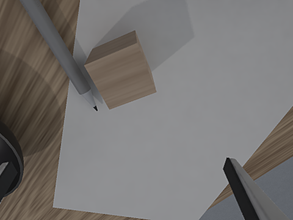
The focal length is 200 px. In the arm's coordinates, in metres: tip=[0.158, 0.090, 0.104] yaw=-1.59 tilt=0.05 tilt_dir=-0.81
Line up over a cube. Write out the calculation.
Cube: at (121, 71)
Where the gripper would land: (122, 83)
Gap right in the picture ≈ -0.001 m
Gap up in the picture ≈ 0.011 m
Picture right, in the arm's axes = (cos(yaw), sin(yaw)) = (cos(-1.59), sin(-1.59)) = (-0.019, -1.000)
Picture up, in the arm's axes = (-sin(yaw), cos(yaw)) = (1.000, -0.019)
Move = gap right · picture right + gap up · picture up = -0.001 · (-0.019, -1.000) + 0.011 · (1.000, -0.019) = (0.011, 0.001) m
New position = tip + move = (0.158, 0.090) + (0.011, 0.001) = (0.169, 0.091) m
Distance to move = √(0.011² + 0.001²) = 0.011 m
Lined up before moving (within 0.02 m)? 0.011 < 0.02, so yes
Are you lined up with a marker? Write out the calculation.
Marker: at (59, 47)
Where the gripper would land: (122, 83)
Gap right in the picture ≈ -0.058 m
Gap up in the picture ≈ 0.023 m
Picture right, in the arm's axes = (cos(yaw), sin(yaw)) = (cos(-1.59), sin(-1.59)) = (-0.019, -1.000)
Picture up, in the arm's axes = (-sin(yaw), cos(yaw)) = (1.000, -0.019)
Move = gap right · picture right + gap up · picture up = -0.058 · (-0.019, -1.000) + 0.023 · (1.000, -0.019) = (0.024, 0.058) m
New position = tip + move = (0.158, 0.090) + (0.024, 0.058) = (0.182, 0.148) m
Distance to move = √(0.024² + 0.058²) = 0.063 m
Lined up (within 0.02 m)? 0.063 ≥ 0.02, so no
